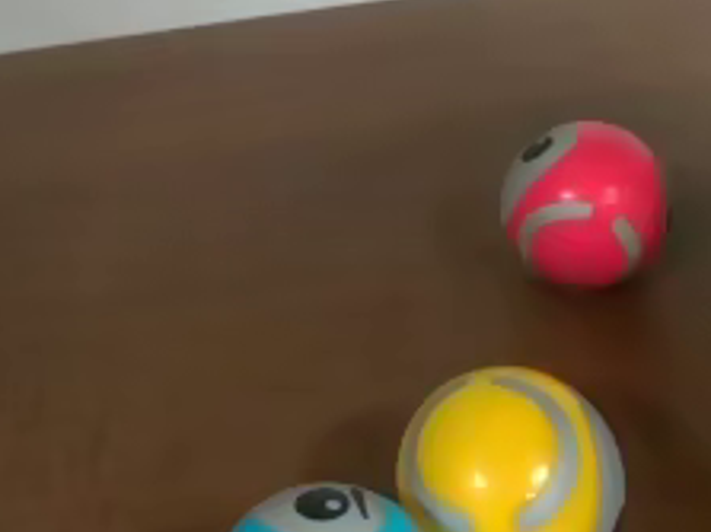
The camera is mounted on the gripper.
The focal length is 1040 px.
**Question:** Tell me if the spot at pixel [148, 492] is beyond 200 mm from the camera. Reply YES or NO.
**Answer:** YES

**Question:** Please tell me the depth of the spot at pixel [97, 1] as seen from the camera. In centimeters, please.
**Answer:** Looks like 59.5 cm.

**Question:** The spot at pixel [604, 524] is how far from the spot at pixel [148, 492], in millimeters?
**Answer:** Looks like 142 mm.

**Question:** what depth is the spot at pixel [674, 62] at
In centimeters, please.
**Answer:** I'd estimate 50.9 cm.

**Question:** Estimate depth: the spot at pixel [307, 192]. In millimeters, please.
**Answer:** Approximately 455 mm.

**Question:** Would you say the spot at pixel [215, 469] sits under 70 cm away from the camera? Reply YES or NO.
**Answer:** YES

